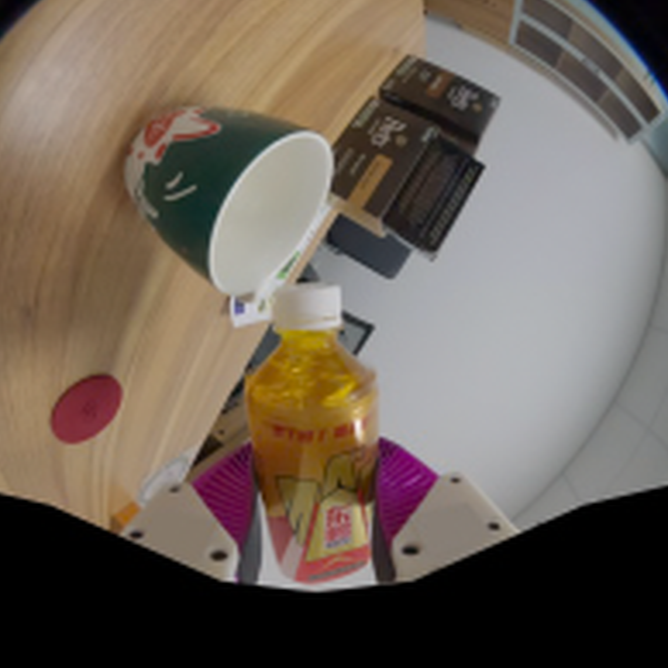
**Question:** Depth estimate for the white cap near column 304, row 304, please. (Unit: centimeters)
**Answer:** 10.6 centimeters

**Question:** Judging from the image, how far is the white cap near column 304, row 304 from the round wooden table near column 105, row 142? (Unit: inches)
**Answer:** 5.6 inches

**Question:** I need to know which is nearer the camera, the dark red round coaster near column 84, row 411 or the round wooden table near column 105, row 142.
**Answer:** the round wooden table

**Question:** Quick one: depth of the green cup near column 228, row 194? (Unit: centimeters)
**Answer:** 9.6 centimeters

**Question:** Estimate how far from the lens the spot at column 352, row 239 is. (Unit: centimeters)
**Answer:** 123.5 centimeters

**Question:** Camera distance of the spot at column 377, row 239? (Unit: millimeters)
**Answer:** 1236 millimeters

